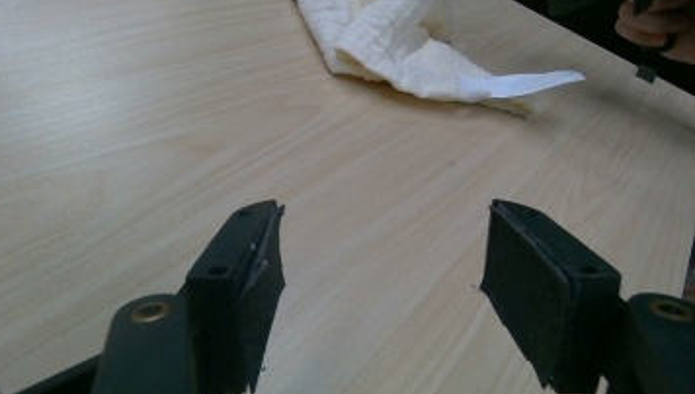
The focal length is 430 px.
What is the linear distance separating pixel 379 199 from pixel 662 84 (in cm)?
44.8

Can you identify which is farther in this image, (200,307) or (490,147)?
(490,147)

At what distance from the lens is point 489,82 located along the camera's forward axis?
0.333 metres

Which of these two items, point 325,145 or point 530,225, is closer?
point 530,225

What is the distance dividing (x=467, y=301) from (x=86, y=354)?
0.526 feet

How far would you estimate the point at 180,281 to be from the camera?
17.2 cm

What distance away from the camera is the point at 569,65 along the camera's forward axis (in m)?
0.457

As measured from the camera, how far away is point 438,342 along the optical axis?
18.5 cm

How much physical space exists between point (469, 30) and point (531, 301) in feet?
1.416

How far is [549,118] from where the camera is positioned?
14.17 inches

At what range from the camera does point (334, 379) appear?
16.2 centimetres

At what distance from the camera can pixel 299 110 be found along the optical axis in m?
0.275

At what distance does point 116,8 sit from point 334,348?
0.284 meters

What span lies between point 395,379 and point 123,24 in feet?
0.934

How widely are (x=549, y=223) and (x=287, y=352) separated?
4.50 inches

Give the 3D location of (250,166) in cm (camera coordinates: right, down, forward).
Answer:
(-5.2, -1.6, 22.8)

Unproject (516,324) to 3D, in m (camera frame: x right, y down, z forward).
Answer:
(0.035, 0.026, 0.087)

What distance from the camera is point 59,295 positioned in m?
0.156

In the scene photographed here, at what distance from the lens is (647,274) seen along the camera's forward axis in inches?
9.93

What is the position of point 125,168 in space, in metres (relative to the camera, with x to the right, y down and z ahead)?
(-0.108, -0.014, 0.205)

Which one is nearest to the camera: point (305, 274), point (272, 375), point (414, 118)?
point (272, 375)

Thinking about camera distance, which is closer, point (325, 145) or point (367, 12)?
point (325, 145)

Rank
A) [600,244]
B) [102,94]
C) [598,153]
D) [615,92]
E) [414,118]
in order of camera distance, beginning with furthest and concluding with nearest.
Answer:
[615,92]
[598,153]
[414,118]
[600,244]
[102,94]
